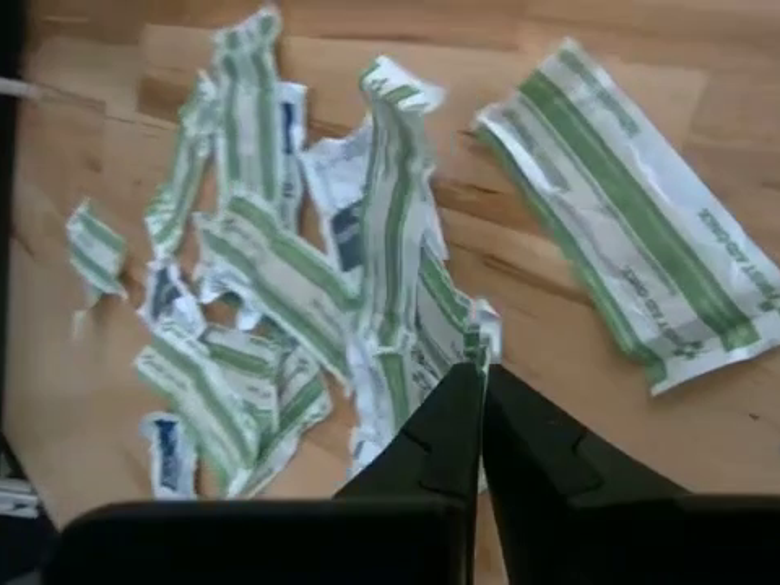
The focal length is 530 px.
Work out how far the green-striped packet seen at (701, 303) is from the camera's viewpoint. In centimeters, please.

11 cm or so.

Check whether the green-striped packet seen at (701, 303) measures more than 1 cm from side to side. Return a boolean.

True

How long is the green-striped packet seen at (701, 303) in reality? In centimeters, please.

around 8 cm

